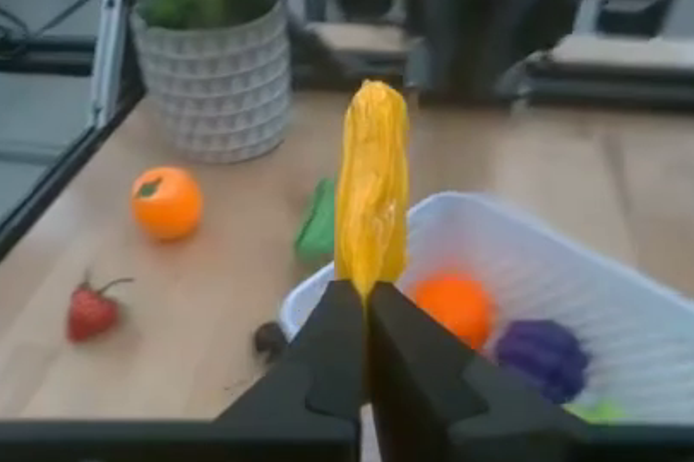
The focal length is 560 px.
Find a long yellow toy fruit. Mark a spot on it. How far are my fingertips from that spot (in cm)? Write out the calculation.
Where the fingertips would meet: pixel (358, 323), depth ≈ 10.9 cm
Long yellow toy fruit: pixel (372, 182), depth ≈ 11.6 cm
Forward = object depth - fingertip depth = 11.6 - 10.9 = 0.7 cm
Right of the fingertips ≈ 0.4 cm
Down from the fingertips ≈ -2.8 cm
Total distance = sqrt(forward^2 + right^2 + down^2) = sqrt(0.7^2 + 0.4^2 + (-2.8)^2) = 2.9 cm
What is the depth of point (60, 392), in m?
0.34
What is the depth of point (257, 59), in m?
0.47
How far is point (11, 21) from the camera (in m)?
0.72
